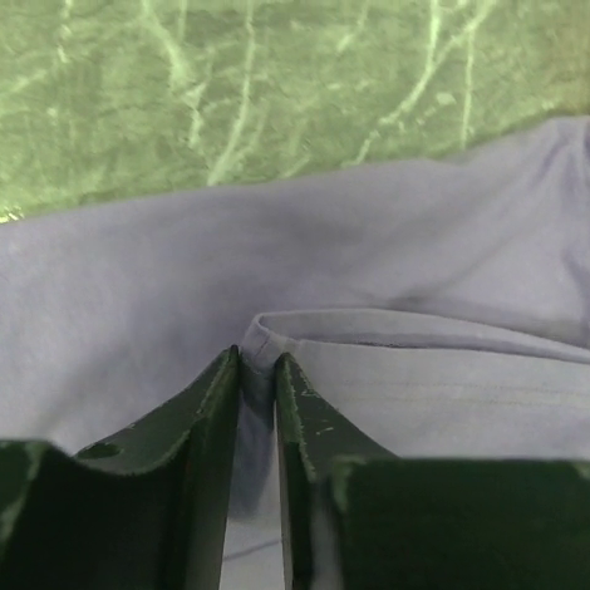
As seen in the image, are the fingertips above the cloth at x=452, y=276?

No.

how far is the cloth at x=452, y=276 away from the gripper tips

98 millimetres.

